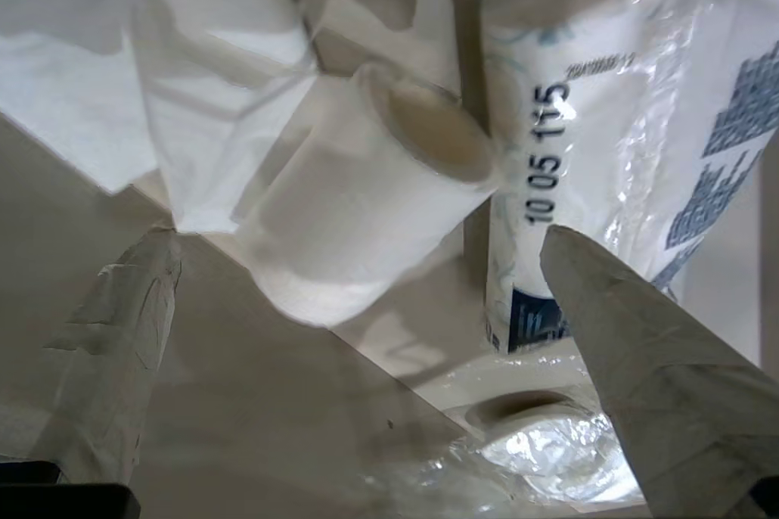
Verify: width of the white paper roll located at (386, 178) > 0.03 m?
a) Yes
b) No
Answer:
a
How far away does the white paper roll located at (386, 178) sit from the point where this was shot?
a) 0.05 m
b) 0.07 m
c) 0.11 m
d) 0.16 m
Answer:
d
